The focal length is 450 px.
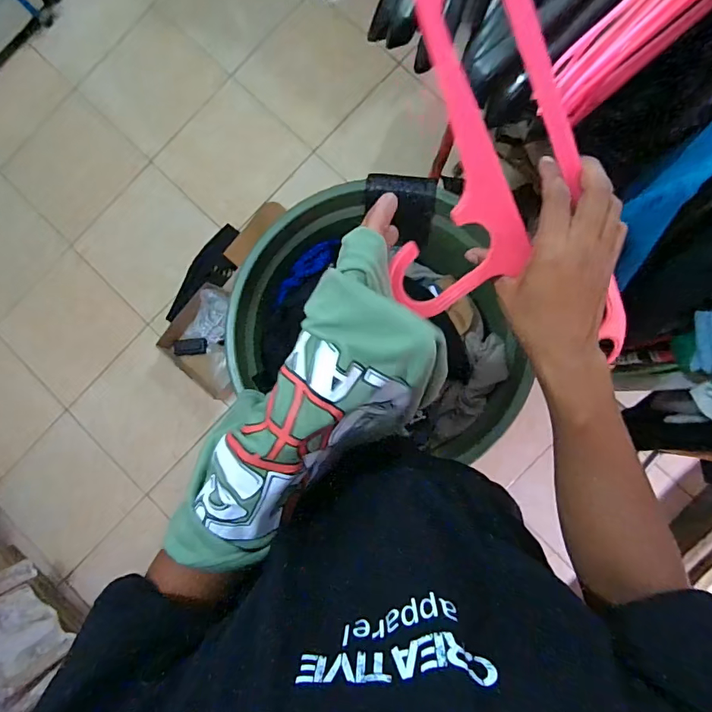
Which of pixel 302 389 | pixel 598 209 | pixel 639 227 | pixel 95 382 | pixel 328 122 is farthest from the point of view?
pixel 328 122

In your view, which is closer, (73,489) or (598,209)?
(598,209)

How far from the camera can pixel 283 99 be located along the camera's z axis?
5.531ft

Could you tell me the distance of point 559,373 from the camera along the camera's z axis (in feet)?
1.27

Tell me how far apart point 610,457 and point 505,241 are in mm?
199

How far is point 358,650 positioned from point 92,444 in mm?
1661

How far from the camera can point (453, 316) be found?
775mm

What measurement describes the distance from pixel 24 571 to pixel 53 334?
758 mm

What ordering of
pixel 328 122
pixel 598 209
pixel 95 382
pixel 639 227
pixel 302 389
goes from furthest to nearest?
pixel 328 122 → pixel 95 382 → pixel 639 227 → pixel 598 209 → pixel 302 389

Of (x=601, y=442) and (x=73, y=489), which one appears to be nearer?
(x=601, y=442)

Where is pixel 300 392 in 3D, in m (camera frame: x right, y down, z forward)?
(-0.040, 0.026, 0.314)

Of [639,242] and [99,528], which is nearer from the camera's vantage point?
[639,242]

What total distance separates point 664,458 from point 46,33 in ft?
8.87

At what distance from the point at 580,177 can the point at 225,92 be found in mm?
1633

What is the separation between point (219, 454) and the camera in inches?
14.07

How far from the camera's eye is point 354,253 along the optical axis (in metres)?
0.32

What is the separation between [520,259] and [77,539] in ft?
6.07

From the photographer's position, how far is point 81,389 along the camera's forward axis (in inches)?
58.83

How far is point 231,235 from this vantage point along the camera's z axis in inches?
58.99

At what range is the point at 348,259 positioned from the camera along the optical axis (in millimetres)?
319

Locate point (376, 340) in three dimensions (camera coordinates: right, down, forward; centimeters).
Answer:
(1.2, -0.9, 29.6)

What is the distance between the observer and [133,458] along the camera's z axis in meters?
1.61

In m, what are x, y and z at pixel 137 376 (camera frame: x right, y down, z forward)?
(-0.766, 0.072, 1.525)
